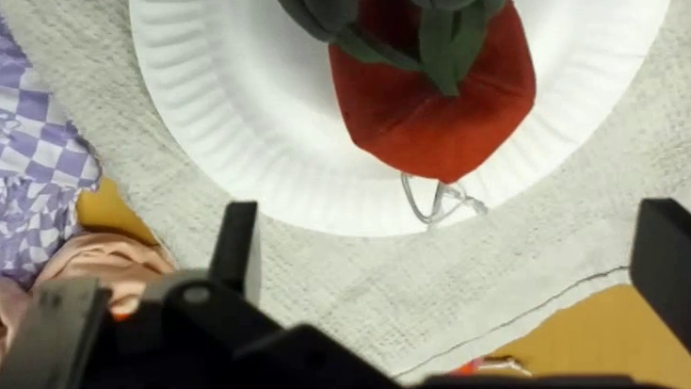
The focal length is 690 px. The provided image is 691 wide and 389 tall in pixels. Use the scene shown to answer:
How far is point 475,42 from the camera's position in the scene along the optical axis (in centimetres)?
20.4

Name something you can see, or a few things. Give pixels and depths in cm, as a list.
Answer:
- radish (445, 120): 22.9 cm
- white plate (177, 2): 26.6 cm
- peach cloth (102, 261): 50.0 cm

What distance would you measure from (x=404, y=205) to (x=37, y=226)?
25.8cm

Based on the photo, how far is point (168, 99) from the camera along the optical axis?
0.284 meters

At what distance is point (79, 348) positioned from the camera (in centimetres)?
9.9

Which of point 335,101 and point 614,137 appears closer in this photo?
point 335,101

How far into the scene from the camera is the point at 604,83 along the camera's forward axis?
32.5 cm

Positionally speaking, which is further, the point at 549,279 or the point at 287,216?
the point at 549,279

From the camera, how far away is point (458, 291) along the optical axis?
1.306 feet

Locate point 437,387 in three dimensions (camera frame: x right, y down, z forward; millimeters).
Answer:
(12, 26, 96)

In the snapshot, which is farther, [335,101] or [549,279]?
[549,279]

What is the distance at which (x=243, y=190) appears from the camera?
319 millimetres

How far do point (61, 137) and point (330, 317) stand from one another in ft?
0.586

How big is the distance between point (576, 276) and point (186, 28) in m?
0.265

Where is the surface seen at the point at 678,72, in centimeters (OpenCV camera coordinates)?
(15.6, -5.7, 32.6)

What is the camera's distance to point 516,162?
1.132 feet

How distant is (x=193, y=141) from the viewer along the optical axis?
0.979ft

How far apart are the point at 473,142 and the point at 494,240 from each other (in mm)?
160
